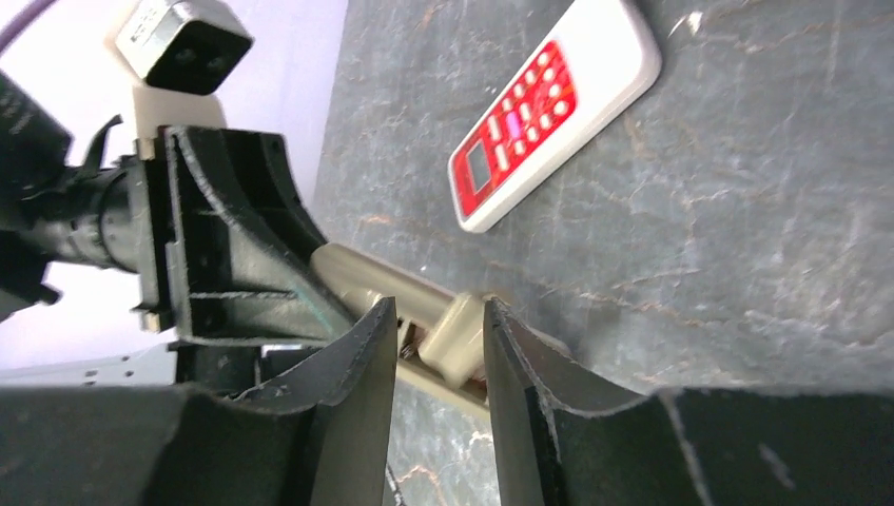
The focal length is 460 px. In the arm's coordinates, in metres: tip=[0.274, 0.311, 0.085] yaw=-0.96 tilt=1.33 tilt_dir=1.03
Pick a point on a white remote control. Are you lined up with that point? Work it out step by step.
White remote control: pixel (590, 69)
Where the gripper would land if lowered vertically: (603, 313)
Offset right in the image: about 0.020 m, ignoring height (the point only appears left of the landing spot because of the viewpoint)
Offset up in the image: about 0.095 m
Image right, in the arm's axes = (cos(yaw), sin(yaw)) = (cos(-0.96), sin(-0.96)) = (0.574, -0.819)
Image up, in the arm's axes = (-sin(yaw), cos(yaw)) = (0.819, 0.574)
Move = offset right * image right + offset up * image up = 0.020 * (0.574, -0.819) + 0.095 * (0.819, 0.574) = (0.089, 0.038) m
Goal = tip + move = (0.274, 0.311) + (0.089, 0.038) = (0.363, 0.349) m
Length of the move = sqrt(0.089^2 + 0.038^2) = 0.097 m
Lined up (within 0.02 m)? 0.097 >= 0.02, so no
